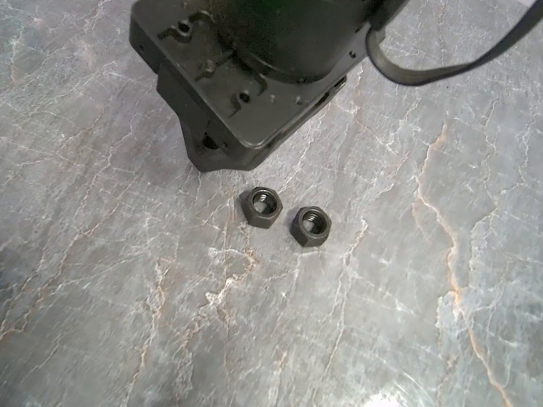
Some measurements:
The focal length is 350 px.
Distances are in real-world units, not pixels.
[INFO] the point at <14, 293> → the point at <126, 52> length: 0.18 m.
[INFO] deeper object, the point at <365, 21> vs the point at <378, 335>: The point at <378, 335>.
[INFO] the point at <330, 322> to the point at <38, 116> dist: 0.22 m.
[INFO] distance from camera to the point at <14, 293>: 0.16 m.
